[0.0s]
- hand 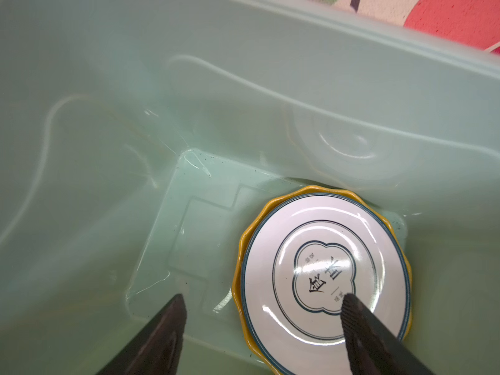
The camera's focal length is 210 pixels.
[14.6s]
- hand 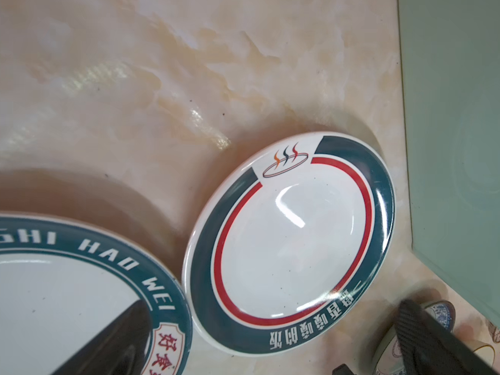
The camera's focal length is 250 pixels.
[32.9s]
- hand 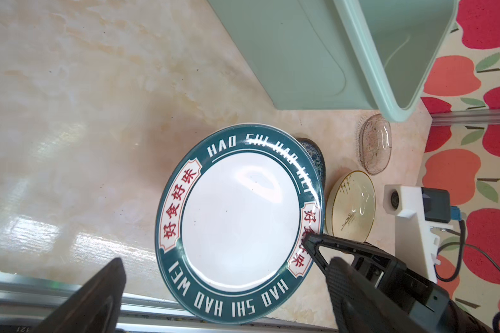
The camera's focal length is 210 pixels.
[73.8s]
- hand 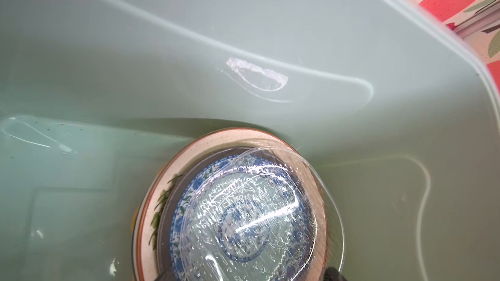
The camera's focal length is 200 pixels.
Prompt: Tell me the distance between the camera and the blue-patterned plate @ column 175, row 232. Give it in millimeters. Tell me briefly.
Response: About 164 millimeters.

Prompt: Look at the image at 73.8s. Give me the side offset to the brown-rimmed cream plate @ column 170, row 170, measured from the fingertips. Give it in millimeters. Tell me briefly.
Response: 62 millimeters to the left, roughly.

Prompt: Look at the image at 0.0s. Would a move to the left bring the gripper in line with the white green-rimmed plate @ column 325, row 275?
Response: No.

